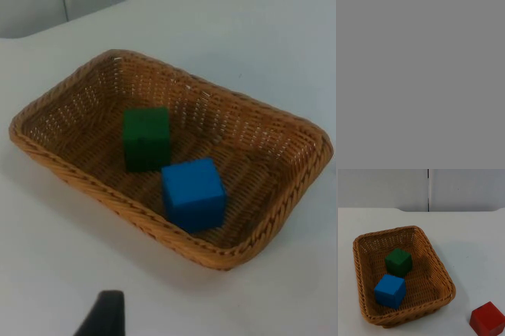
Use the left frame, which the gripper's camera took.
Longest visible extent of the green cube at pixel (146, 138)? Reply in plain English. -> 0.069 m.
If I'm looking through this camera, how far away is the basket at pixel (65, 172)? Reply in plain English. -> The depth is 0.455 m.
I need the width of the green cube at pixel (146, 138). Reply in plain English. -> About 0.048 m.
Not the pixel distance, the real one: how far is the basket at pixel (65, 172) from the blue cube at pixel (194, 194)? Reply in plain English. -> Looks like 0.126 m.
